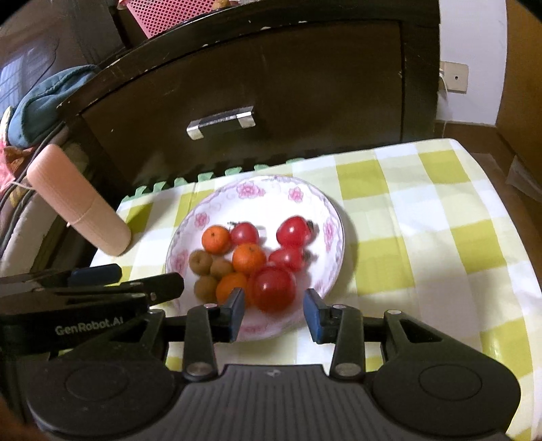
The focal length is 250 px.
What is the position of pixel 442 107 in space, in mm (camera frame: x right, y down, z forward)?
(502, -380, 547)

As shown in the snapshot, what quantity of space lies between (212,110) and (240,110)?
0.119 ft

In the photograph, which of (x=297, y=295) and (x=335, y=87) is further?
(x=335, y=87)

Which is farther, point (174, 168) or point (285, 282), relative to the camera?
point (174, 168)

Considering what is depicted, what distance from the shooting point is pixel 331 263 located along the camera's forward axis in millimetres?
209

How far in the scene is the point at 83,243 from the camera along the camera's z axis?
35.8cm

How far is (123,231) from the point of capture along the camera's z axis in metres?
0.317

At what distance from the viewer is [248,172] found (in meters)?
0.344

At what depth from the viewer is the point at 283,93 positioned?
0.259 m

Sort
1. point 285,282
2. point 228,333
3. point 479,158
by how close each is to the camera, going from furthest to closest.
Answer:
1. point 479,158
2. point 285,282
3. point 228,333

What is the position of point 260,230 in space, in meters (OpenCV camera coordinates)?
(-0.013, -0.006, 0.276)

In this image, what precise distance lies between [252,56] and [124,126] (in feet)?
0.707

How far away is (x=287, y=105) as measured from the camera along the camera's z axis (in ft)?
0.890

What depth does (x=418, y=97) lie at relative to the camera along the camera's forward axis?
0.229 meters

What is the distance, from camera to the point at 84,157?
1.172 ft

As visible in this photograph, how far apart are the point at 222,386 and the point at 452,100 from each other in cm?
83.7

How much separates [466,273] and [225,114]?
318 mm

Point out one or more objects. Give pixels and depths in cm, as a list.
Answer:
- big red fruit (274, 288): 19.6 cm
